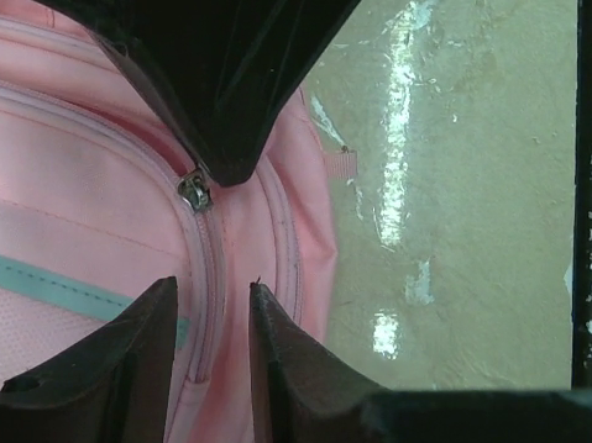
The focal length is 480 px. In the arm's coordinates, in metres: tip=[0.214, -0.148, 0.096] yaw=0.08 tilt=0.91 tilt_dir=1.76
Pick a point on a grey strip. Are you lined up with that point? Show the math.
Grey strip: pixel (35, 283)
Spot straight below the gripper: (225, 288)
Offset right in the image ≈ -0.065 m
Offset up in the image ≈ 0.002 m
Image right, in the arm's axes = (cos(yaw), sin(yaw)) = (cos(0.08), sin(0.08)) = (0.997, 0.080)
Image up, in the arm's axes = (-sin(yaw), cos(yaw)) = (-0.080, 0.997)
Move = offset right × image right + offset up × image up = -0.065 × (0.997, 0.080) + 0.002 × (-0.080, 0.997) = (-0.065, -0.003) m
Goal = tip + move = (0.214, -0.148) + (-0.065, -0.003) = (0.149, -0.151) m
Distance to move = √((-0.065)² + (-0.003)²) = 0.065 m
Lined up (within 0.02 m)? 0.065 ≥ 0.02, so no
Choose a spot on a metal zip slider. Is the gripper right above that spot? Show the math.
Metal zip slider: pixel (194, 190)
Spot straight below the gripper: (225, 288)
Offset right in the image ≈ -0.009 m
Offset up in the image ≈ 0.034 m
Image right, in the arm's axes = (cos(yaw), sin(yaw)) = (cos(0.08), sin(0.08)) = (0.997, 0.080)
Image up, in the arm's axes = (-sin(yaw), cos(yaw)) = (-0.080, 0.997)
Move = offset right × image right + offset up × image up = -0.009 × (0.997, 0.080) + 0.034 × (-0.080, 0.997) = (-0.012, 0.033) m
Goal = tip + move = (0.214, -0.148) + (-0.012, 0.033) = (0.202, -0.115) m
Distance to move = √((-0.012)² + 0.033²) = 0.035 m
Lined up (within 0.02 m)? 0.035 ≥ 0.02, so no
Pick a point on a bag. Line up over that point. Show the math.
Bag: pixel (15, 194)
Spot straight below the gripper: (225, 288)
Offset right in the image ≈ -0.074 m
Offset up in the image ≈ 0.033 m
Image right, in the arm's axes = (cos(yaw), sin(yaw)) = (cos(0.08), sin(0.08)) = (0.997, 0.080)
Image up, in the arm's axes = (-sin(yaw), cos(yaw)) = (-0.080, 0.997)
Move = offset right × image right + offset up × image up = -0.074 × (0.997, 0.080) + 0.033 × (-0.080, 0.997) = (-0.076, 0.027) m
Goal = tip + move = (0.214, -0.148) + (-0.076, 0.027) = (0.138, -0.121) m
Distance to move = √((-0.076)² + 0.027²) = 0.081 m
Already lined up (within 0.02 m)? 0.081 ≥ 0.02, so no
